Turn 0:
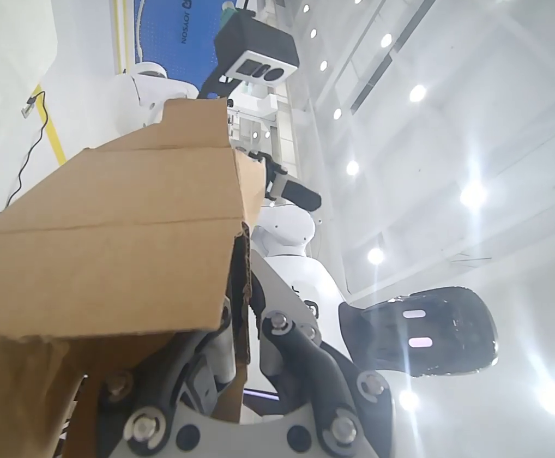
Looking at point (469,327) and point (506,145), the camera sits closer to point (469,327).
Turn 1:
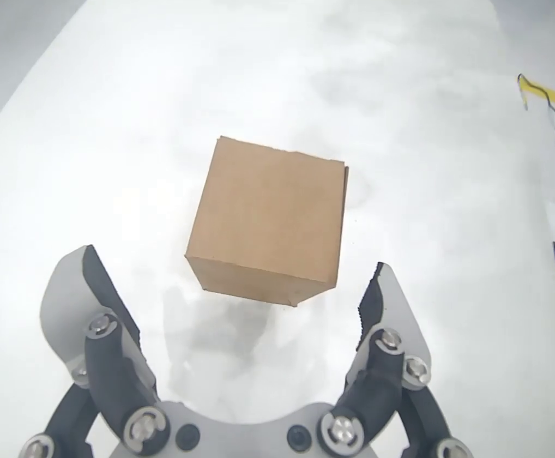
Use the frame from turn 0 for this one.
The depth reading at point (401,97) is 16 ft.
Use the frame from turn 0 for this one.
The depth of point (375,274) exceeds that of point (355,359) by 14 ft.
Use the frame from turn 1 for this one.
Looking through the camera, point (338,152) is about 1 ft away.
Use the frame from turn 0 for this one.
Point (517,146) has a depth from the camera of 12 ft.
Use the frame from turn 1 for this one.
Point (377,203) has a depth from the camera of 1 ft.
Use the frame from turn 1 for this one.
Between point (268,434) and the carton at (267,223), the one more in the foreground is point (268,434).
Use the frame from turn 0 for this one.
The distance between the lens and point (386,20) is 16 ft.
